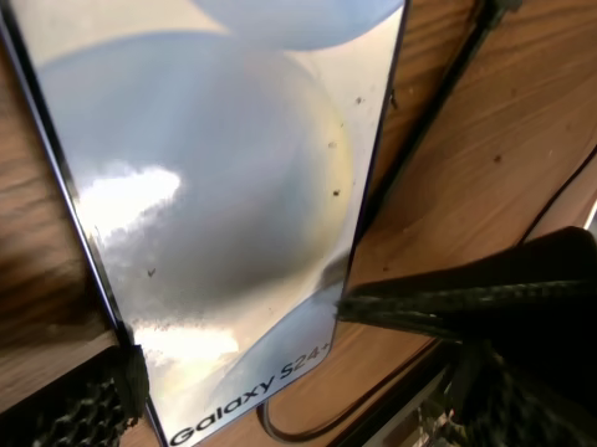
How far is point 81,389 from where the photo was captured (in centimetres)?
6.9

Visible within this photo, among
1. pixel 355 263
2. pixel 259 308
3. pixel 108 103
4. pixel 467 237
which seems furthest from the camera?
pixel 467 237

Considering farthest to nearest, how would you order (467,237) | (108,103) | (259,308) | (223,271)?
1. (467,237)
2. (259,308)
3. (223,271)
4. (108,103)

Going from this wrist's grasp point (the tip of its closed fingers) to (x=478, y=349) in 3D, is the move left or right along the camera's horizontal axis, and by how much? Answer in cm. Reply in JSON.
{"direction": "right", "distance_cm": 4.2}

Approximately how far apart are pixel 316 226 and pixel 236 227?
29 mm

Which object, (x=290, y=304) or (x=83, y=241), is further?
(x=290, y=304)

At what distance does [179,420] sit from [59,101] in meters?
0.108

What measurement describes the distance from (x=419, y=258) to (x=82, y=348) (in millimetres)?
173

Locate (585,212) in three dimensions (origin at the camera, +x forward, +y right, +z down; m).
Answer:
(0.550, 0.384, -0.014)

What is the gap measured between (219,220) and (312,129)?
0.031 metres

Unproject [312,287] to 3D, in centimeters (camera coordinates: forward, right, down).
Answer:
(13.7, 0.5, 2.2)

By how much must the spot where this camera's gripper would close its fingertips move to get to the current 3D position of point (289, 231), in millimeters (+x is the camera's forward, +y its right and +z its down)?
(17, 2, -32)

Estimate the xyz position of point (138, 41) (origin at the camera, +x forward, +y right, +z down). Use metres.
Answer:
(0.061, -0.024, -0.028)

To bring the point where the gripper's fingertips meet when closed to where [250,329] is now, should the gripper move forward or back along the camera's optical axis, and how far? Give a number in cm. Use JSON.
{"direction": "forward", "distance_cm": 3.1}

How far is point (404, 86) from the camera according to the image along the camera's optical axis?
12.0 centimetres

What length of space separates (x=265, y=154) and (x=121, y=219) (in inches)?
1.32

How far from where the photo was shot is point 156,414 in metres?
0.119

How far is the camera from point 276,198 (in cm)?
10.1

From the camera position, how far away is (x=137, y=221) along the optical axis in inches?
3.11

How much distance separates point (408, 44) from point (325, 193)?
4.6 centimetres

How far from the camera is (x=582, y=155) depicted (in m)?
0.346

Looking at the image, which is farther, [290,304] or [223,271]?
[290,304]

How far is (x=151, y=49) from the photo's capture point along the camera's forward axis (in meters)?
0.062

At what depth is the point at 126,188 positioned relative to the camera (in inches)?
2.89

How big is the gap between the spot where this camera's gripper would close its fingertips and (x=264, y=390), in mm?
68

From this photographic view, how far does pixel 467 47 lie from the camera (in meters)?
0.127
